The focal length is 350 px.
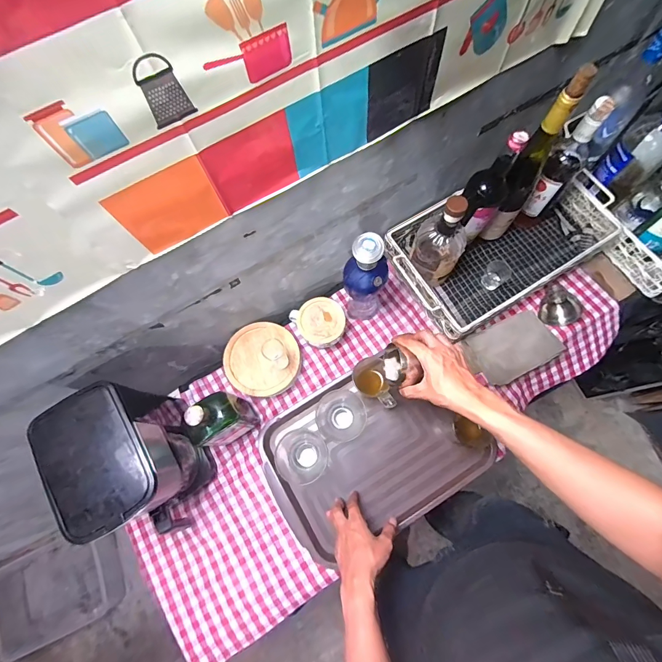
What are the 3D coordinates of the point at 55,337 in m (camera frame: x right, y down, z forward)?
(-0.370, 0.009, 0.476)

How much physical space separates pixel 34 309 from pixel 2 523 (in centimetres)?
87.0

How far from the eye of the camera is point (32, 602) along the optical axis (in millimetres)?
1217

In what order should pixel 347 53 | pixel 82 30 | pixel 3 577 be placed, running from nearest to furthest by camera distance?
pixel 82 30
pixel 347 53
pixel 3 577

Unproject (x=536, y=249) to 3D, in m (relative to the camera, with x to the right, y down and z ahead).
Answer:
(0.449, -0.177, 0.768)

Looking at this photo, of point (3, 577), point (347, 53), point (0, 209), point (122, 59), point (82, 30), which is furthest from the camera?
point (3, 577)

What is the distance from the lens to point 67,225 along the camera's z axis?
0.360 metres

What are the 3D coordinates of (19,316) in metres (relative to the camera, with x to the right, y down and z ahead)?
(-0.360, -0.016, 0.410)

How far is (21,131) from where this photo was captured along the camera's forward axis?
273 mm

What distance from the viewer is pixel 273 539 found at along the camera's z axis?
2.187 feet

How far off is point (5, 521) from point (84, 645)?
0.669 m

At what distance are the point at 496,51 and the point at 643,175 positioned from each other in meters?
0.477

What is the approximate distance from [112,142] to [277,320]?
481 mm

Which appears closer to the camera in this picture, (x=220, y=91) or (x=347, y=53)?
(x=220, y=91)

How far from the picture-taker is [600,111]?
53.9cm

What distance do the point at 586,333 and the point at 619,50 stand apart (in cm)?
51.9

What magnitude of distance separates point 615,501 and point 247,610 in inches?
24.26

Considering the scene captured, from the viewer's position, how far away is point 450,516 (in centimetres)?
88.0

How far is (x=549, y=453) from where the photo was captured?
42.5 centimetres

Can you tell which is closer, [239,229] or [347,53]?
[347,53]

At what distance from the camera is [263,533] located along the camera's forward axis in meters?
0.672

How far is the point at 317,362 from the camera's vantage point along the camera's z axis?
766 millimetres

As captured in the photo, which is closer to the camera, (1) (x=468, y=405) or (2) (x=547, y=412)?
(1) (x=468, y=405)
